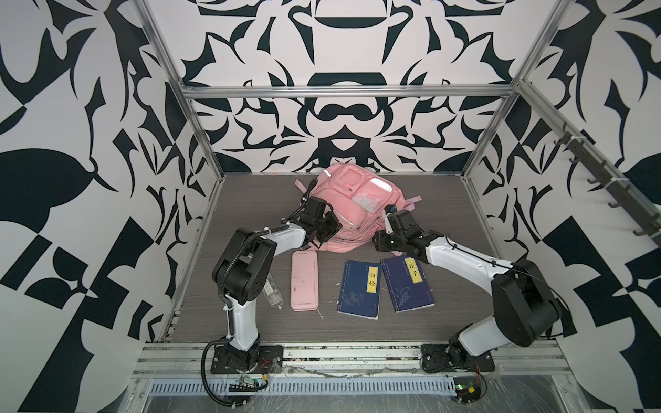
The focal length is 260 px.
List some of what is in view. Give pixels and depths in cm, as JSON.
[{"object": "white slotted cable duct", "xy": [192, 388], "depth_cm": 71.2}, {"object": "aluminium front rail", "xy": [154, 358], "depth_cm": 76.4}]
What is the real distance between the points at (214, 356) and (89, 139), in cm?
65.0
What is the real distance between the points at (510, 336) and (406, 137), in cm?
85.4
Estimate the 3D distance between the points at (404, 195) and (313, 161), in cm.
45.0
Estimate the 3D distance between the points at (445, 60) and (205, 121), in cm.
93.3
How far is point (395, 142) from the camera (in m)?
1.178
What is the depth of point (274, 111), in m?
1.033
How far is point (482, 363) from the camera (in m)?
0.746
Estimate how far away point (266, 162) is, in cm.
123.2
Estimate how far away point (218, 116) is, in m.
1.052
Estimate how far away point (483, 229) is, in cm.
108.9
